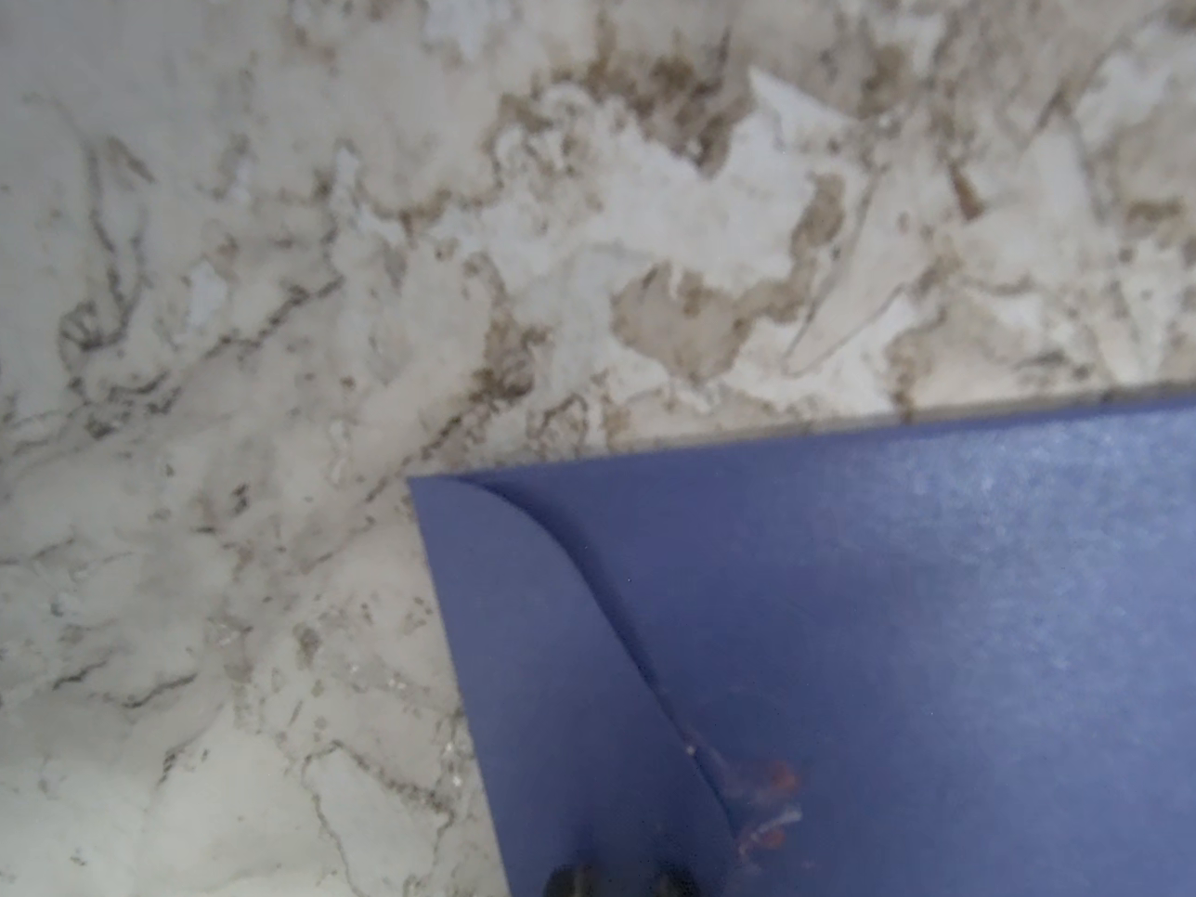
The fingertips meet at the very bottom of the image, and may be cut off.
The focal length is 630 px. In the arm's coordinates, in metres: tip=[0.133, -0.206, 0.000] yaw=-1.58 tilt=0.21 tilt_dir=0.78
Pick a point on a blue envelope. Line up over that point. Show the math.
Blue envelope: at (970, 682)
Going straight down, the gripper lands at: (617, 893)
Error right in the picture ≈ 0.042 m
Error up in the picture ≈ 0.041 m
Picture right, in the arm's axes = (cos(yaw), sin(yaw)) = (cos(-1.58), sin(-1.58)) = (-0.009, -1.000)
Picture up, in the arm's axes = (-sin(yaw), cos(yaw)) = (1.000, -0.009)
Move = error right × picture right + error up × picture up = 0.042 × (-0.009, -1.000) + 0.041 × (1.000, -0.009) = (0.041, -0.042) m
Goal = tip + move = (0.133, -0.206) + (0.041, -0.042) = (0.174, -0.248) m
Length of the move = √(0.041² + (-0.042)²) = 0.059 m
Already lined up (within 0.02 m)? 0.059 ≥ 0.02, so no
